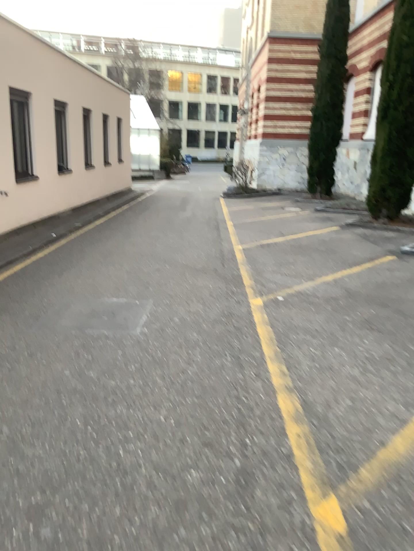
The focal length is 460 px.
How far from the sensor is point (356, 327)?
14.4ft

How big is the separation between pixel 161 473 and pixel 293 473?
669 mm

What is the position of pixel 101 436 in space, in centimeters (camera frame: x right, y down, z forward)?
(-60, 96, 261)

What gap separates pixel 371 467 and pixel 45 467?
66.4 inches

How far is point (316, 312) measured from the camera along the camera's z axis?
189 inches

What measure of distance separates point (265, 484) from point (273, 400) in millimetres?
832

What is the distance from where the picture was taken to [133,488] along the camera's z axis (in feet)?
7.25

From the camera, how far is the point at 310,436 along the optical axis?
2.64m

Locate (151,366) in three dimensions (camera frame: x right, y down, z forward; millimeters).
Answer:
(-423, 740, 3498)

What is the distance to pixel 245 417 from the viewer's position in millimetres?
2826

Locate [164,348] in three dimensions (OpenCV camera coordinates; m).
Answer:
(-0.35, 0.66, 3.81)

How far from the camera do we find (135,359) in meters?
3.61

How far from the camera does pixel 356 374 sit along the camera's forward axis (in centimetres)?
341

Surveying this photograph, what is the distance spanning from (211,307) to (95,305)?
4.04ft

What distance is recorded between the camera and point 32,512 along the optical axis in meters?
2.05

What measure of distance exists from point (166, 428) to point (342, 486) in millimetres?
1027

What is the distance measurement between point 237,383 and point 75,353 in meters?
1.36

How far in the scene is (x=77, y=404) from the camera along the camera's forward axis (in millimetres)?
2943
